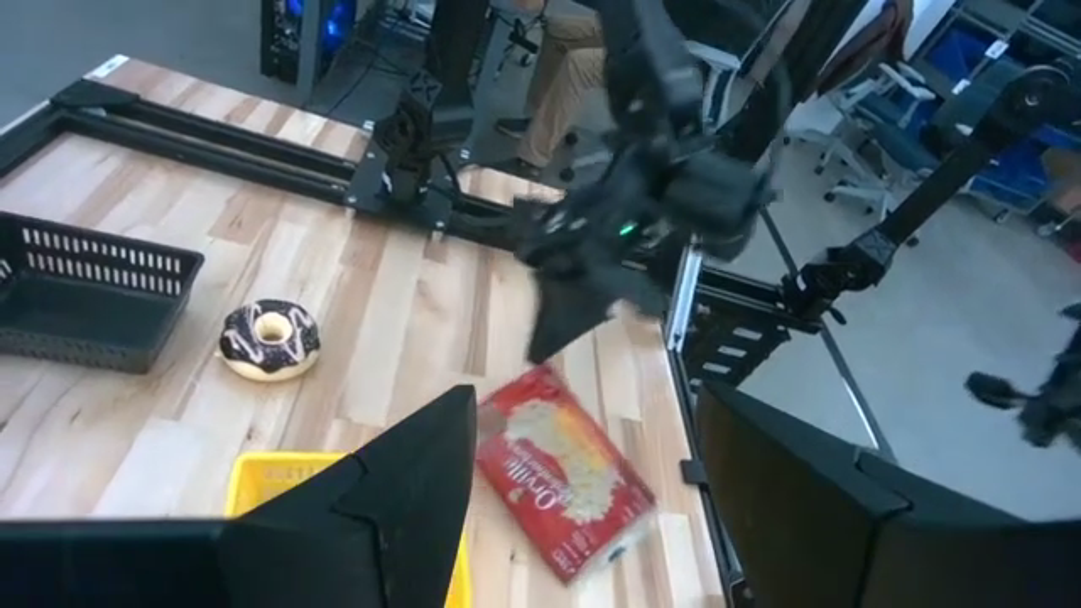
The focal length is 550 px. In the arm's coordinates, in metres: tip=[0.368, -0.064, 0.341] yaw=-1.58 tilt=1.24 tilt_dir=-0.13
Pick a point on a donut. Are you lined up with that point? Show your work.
Donut: at (267, 343)
Spot straight below the gripper: below the image
Error right in the image ≈ -0.156 m
Error up in the image ≈ 0.268 m
Image right, in the arm's axes = (cos(yaw), sin(yaw)) = (cos(-1.58), sin(-1.58)) = (-0.009, -1.000)
Image up, in the arm's axes = (-sin(yaw), cos(yaw)) = (1.000, -0.009)
Move = error right · image right + error up · image up = -0.156 · (-0.009, -1.000) + 0.268 · (1.000, -0.009) = (0.269, 0.154) m
New position = tip + move = (0.368, -0.064) + (0.269, 0.154) = (0.637, 0.090) m
Length of the move = √(0.269² + 0.154²) = 0.310 m
Lined up (within 0.02 m)? 0.310 ≥ 0.02, so no
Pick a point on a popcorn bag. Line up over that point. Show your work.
Popcorn bag: at (576, 495)
Spot straight below the gripper: below the image
Error right in the image ≈ 0.126 m
Error up in the image ≈ 0.181 m
Image right, in the arm's axes = (cos(yaw), sin(yaw)) = (cos(-1.58), sin(-1.58)) = (-0.009, -1.000)
Image up, in the arm's axes = (-sin(yaw), cos(yaw)) = (1.000, -0.009)
Move = error right · image right + error up · image up = 0.126 · (-0.009, -1.000) + 0.181 · (1.000, -0.009) = (0.180, -0.128) m
New position = tip + move = (0.368, -0.064) + (0.180, -0.128) = (0.548, -0.192) m
Length of the move = √(0.180² + (-0.128)²) = 0.221 m
Lined up already (within 0.02 m)? 0.221 ≥ 0.02, so no
